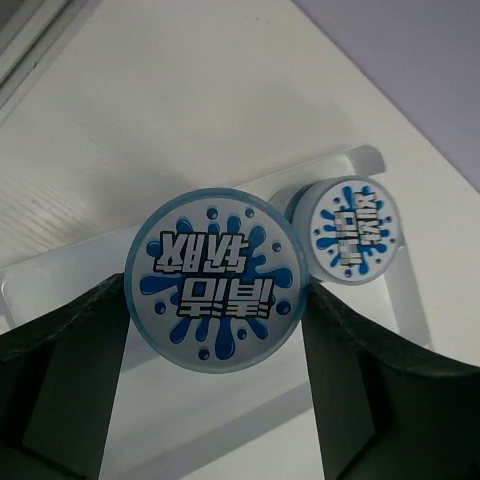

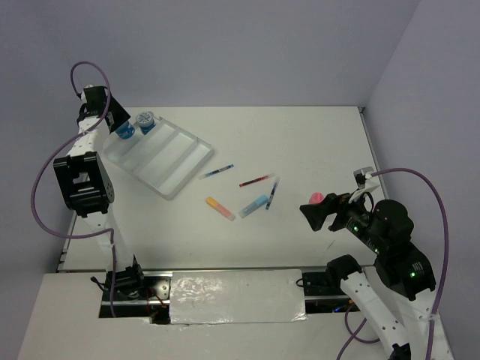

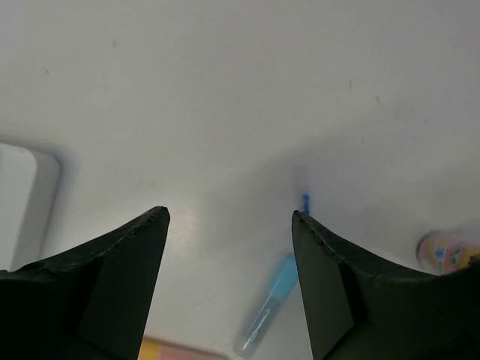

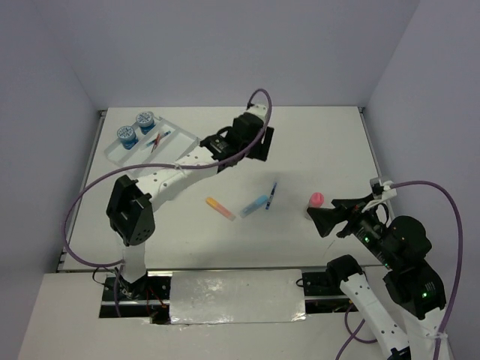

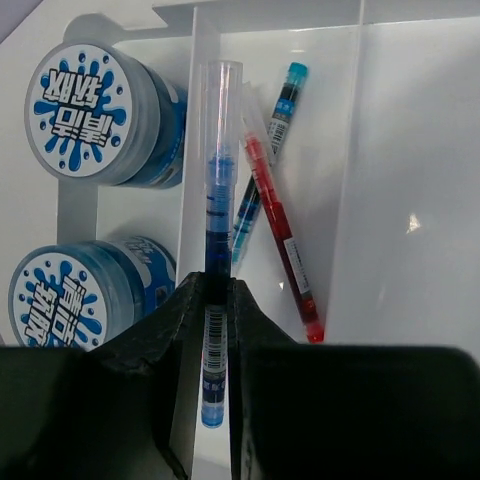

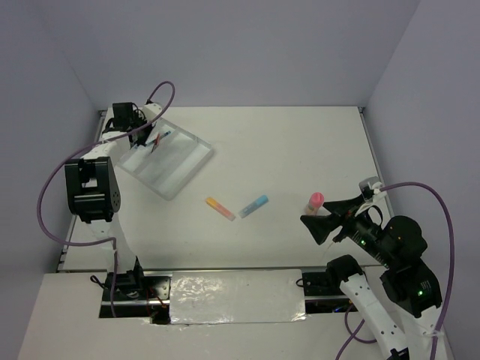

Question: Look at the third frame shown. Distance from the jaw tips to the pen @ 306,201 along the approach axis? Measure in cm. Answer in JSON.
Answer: {"value_cm": 11.8}

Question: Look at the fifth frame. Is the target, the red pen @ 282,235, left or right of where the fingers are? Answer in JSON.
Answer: {"value": "right"}

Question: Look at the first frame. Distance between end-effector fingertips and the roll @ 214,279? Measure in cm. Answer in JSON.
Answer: {"value_cm": 1.7}

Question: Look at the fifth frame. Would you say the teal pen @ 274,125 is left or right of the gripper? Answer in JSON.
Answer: {"value": "right"}

